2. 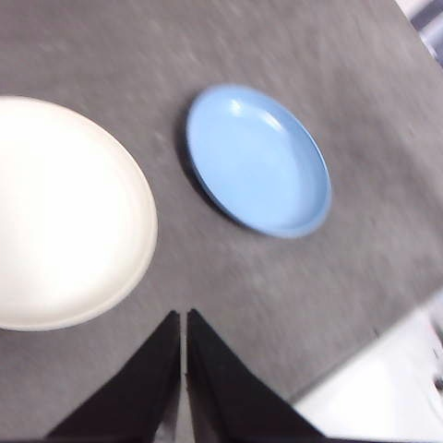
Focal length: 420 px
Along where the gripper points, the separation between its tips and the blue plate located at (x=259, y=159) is 40.6 centimeters.
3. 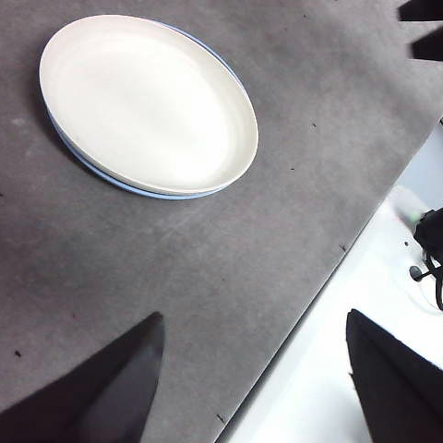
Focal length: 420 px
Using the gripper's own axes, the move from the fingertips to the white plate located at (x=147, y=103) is 11.0 centimeters left, 3.5 centimeters up and 32.8 centimeters forward.
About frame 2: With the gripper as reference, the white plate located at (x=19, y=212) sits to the left.
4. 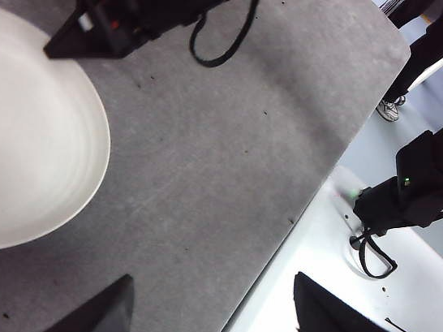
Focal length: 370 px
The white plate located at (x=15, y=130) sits 27.0 centimeters from the gripper's fingertips.
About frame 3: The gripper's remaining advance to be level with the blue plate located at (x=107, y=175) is 24.8 centimeters.
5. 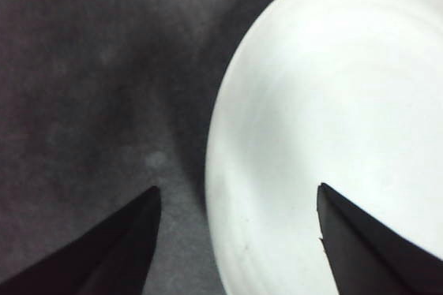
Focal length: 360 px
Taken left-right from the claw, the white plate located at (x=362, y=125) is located 6.4 centimeters right.
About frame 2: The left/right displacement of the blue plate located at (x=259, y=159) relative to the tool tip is 9.2 centimeters right.
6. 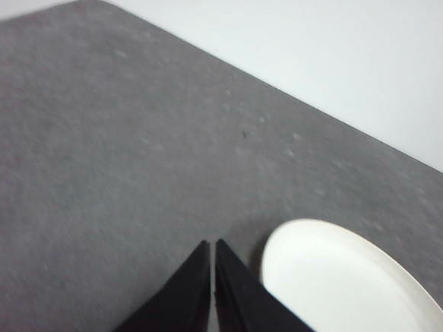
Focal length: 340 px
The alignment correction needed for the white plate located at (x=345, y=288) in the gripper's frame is 12.3 centimeters right and 14.8 centimeters down.
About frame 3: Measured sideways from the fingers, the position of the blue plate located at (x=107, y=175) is 13.0 centimeters left.
